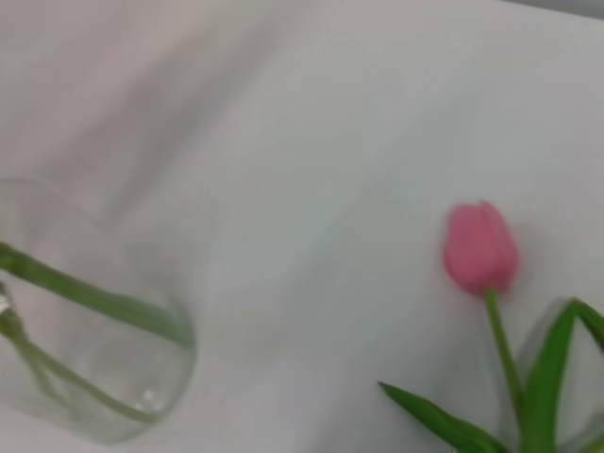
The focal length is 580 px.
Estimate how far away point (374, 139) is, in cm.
34.3
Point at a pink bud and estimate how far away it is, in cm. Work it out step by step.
Position in the image: (481, 250)
Edge pixels: (475, 205), (485, 290)
Size in pixels = sqrt((485 - 475)^2 + (290 - 205)^2) = 86 px
Real size: about 4.2 cm
Distance = focal length * real size / size in pixels = 580 * 4.2 / 86 = 28.3 cm
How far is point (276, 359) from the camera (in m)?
0.301
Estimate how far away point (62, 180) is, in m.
0.373
